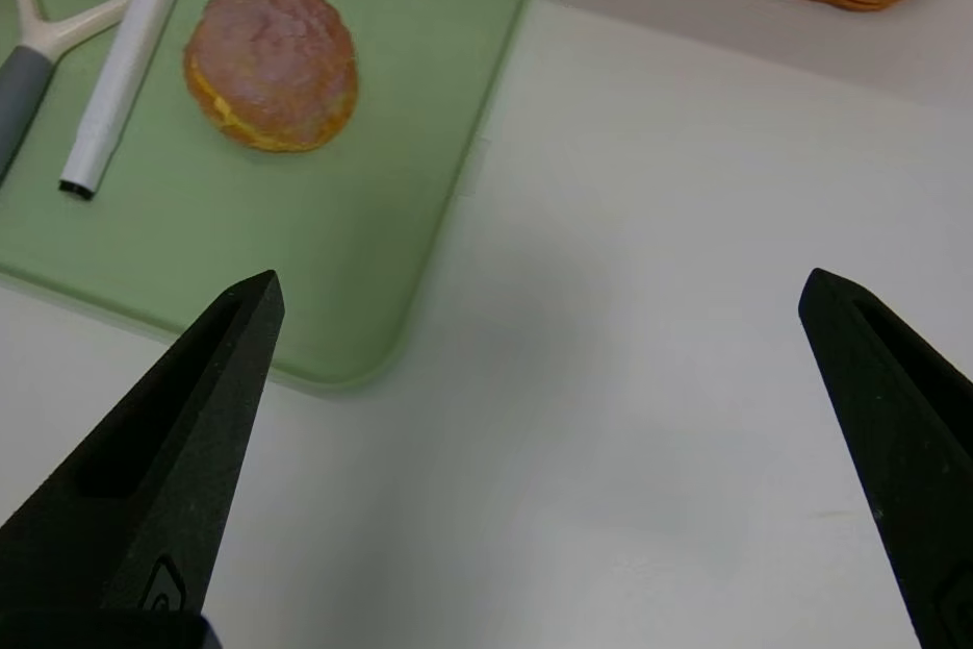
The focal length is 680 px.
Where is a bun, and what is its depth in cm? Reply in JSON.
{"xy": [274, 65], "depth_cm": 28.1}
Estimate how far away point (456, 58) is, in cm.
33.9
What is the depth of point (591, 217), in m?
0.321
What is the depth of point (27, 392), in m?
0.307
